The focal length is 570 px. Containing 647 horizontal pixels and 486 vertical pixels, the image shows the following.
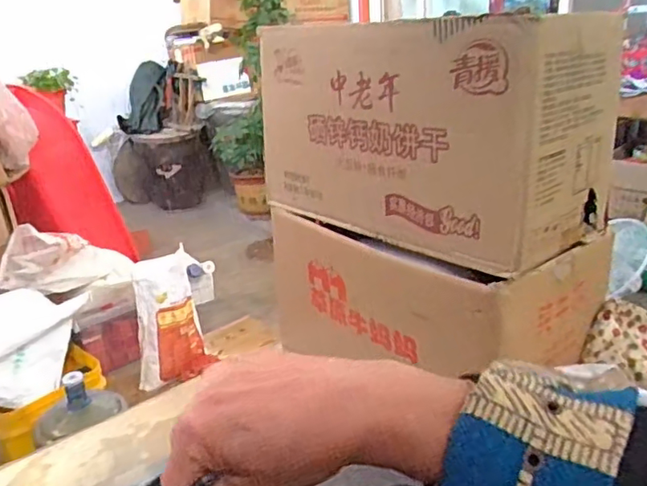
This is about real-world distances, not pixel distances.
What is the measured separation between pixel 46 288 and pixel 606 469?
7.610 feet

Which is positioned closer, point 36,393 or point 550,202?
point 550,202

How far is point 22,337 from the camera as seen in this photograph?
178.4 cm

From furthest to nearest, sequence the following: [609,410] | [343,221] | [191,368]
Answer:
[191,368] → [343,221] → [609,410]

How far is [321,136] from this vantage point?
90.8 cm

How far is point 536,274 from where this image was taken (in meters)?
0.774

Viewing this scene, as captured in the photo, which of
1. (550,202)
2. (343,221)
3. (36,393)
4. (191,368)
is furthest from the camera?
(191,368)

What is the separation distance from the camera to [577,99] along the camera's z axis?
721 mm

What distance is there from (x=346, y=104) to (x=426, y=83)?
0.501ft

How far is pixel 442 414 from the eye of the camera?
0.246 metres

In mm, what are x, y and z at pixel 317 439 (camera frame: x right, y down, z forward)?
(-3, 84, 244)

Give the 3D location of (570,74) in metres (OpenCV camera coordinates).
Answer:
(0.291, -0.199, 0.678)

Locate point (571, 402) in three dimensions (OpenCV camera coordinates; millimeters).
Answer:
(105, 67, 244)

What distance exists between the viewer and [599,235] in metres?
0.848

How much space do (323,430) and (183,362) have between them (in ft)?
7.044

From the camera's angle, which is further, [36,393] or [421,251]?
[36,393]

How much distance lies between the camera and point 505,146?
2.226ft

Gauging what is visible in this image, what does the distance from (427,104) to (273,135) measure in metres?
0.342

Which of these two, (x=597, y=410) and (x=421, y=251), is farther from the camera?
(x=421, y=251)

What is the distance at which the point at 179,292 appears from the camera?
226.9cm

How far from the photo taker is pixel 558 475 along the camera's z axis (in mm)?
221

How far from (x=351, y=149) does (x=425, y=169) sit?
0.451 feet

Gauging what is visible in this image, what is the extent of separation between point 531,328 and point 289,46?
564 mm
